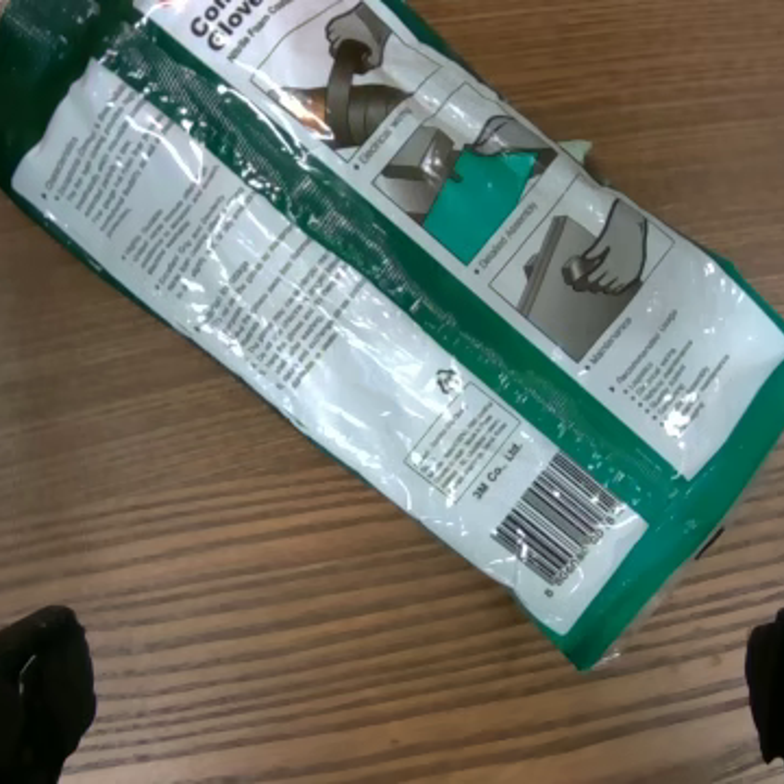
(1) If the camera wanted to lean toward the barcode, which way would it lean, right or left? Return JSON.
Solution: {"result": "right"}
(2) If a hand at the photo's centre reaches for the barcode, does it go right or left? Return JSON.
Solution: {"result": "right"}
